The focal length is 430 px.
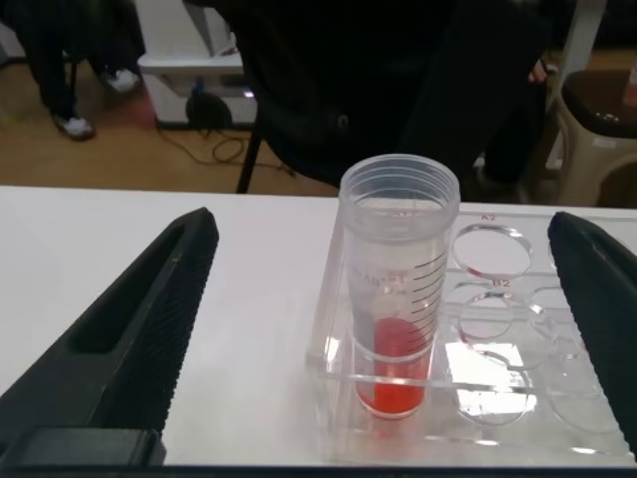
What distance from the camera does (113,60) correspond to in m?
2.205

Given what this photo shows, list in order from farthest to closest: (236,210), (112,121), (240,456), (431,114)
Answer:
(112,121) > (431,114) > (236,210) > (240,456)

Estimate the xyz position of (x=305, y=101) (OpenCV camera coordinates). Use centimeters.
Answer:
(-2.1, -24.3, 77.0)

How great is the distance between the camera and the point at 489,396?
18.4cm

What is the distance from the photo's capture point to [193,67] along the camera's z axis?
1.769m

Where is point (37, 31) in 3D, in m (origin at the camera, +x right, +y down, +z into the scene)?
(-1.142, -0.848, 1.846)

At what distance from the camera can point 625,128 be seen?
0.837m

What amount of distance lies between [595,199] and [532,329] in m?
0.916

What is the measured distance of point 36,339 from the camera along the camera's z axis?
241mm

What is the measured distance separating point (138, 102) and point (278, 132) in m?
1.625

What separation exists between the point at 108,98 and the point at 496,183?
6.483 ft

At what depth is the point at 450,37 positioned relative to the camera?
0.619 m

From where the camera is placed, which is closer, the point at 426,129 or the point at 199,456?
the point at 199,456

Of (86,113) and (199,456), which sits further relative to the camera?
(86,113)

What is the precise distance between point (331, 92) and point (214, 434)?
24.53 inches

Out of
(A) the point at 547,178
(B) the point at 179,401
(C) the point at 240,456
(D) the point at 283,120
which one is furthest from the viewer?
(A) the point at 547,178

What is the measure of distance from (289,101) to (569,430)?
2.527 feet

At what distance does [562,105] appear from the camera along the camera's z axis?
38.64 inches

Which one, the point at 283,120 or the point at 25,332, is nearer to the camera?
the point at 25,332

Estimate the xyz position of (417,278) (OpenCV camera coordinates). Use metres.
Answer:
(0.028, 0.011, 0.120)

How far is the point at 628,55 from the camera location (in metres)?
2.264

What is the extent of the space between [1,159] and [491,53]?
2.017 m

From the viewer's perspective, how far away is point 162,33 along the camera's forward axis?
177.1 centimetres
